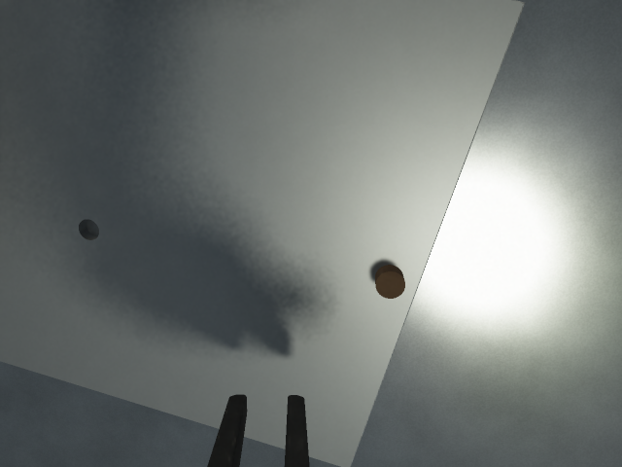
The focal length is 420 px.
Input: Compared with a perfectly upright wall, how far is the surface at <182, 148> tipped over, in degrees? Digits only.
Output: 90
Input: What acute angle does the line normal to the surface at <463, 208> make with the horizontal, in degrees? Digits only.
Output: 90
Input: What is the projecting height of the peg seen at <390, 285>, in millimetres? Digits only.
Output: 7
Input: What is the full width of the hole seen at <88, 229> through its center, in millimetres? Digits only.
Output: 9
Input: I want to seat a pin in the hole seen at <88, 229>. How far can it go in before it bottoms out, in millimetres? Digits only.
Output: 5
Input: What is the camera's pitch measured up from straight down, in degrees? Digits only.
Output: 18
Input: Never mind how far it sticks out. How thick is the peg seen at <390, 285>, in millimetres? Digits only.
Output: 11
